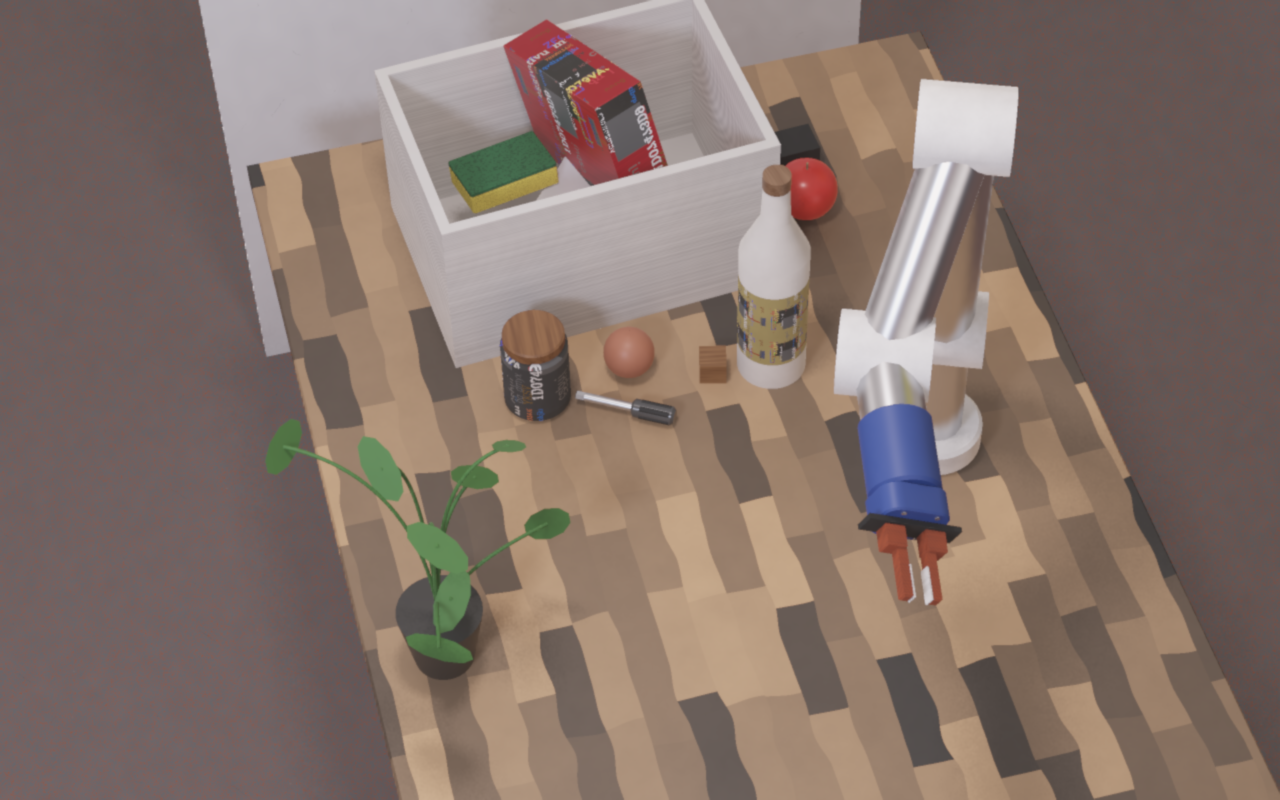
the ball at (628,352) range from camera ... 3.06 meters
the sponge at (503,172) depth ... 3.10 meters
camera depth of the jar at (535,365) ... 2.99 meters
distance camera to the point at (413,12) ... 3.54 meters
